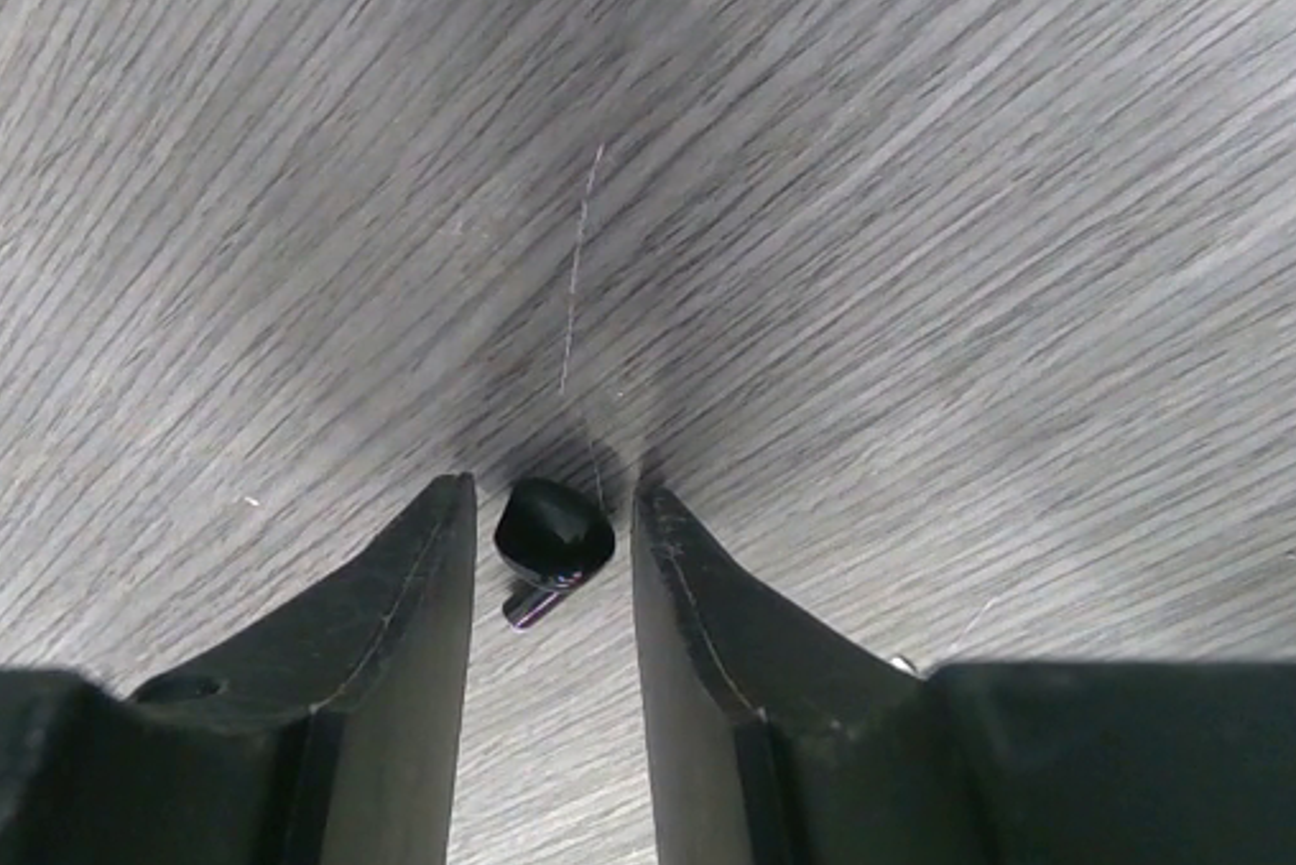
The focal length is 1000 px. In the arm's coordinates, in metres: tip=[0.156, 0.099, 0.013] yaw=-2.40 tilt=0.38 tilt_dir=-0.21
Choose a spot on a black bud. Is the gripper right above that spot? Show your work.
Black bud: pixel (544, 521)
Spot straight below the gripper: (548, 517)
Error right in the image: about 0.000 m
Error up in the image: about 0.000 m
Image right, in the arm's axes = (cos(yaw), sin(yaw)) = (cos(-2.40), sin(-2.40)) = (-0.737, -0.675)
Image up, in the arm's axes = (-sin(yaw), cos(yaw)) = (0.675, -0.737)
Move = error right * image right + error up * image up = 0.000 * (-0.737, -0.675) + 0.000 * (0.675, -0.737) = (0.000, 0.000) m
Goal = tip + move = (0.156, 0.099) + (0.000, 0.000) = (0.156, 0.099) m
Length of the move = sqrt(0.000^2 + 0.000^2) = 0.000 m
Lined up (within 0.02 m)? 0.000 < 0.02, so yes
